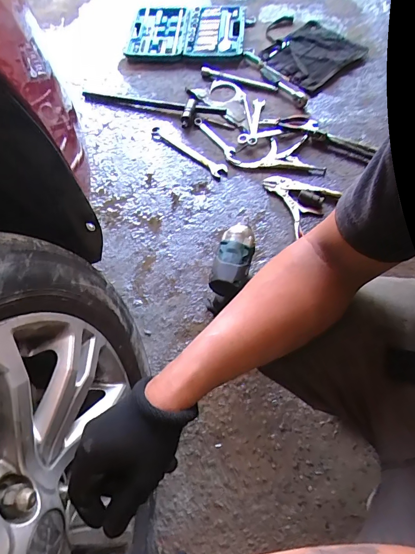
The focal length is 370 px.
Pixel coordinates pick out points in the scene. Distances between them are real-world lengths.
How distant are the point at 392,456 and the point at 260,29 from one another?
125.8cm

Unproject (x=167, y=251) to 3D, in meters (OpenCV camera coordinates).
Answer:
(-0.096, -0.062, 0.882)

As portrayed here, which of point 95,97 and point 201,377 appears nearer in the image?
point 201,377

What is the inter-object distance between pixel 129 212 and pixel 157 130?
0.271 metres

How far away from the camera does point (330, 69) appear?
1084 millimetres

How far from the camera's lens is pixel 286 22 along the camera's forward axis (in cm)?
119.2

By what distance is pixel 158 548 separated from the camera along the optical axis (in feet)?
2.069

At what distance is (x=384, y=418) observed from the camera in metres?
0.373

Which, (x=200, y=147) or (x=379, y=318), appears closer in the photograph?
(x=379, y=318)

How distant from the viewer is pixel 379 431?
0.378m

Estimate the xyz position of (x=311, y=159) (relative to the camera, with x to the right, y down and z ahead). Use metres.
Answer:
(0.272, -0.306, 0.953)

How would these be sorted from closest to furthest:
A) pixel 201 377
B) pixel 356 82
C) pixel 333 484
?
pixel 201 377, pixel 333 484, pixel 356 82

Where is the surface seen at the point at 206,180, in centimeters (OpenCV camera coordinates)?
(-0.2, -25.2, 95.9)

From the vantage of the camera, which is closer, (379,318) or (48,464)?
(48,464)

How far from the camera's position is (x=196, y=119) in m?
1.024

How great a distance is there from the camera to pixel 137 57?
1133mm

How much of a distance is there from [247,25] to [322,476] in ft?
4.105

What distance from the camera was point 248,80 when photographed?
3.592 feet

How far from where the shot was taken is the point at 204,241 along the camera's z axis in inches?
34.67

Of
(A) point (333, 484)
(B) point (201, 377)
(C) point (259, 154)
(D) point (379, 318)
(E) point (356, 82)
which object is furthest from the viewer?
(E) point (356, 82)

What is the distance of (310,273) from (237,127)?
2.526ft

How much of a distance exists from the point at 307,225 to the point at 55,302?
66.7cm

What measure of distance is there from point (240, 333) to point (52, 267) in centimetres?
18.9
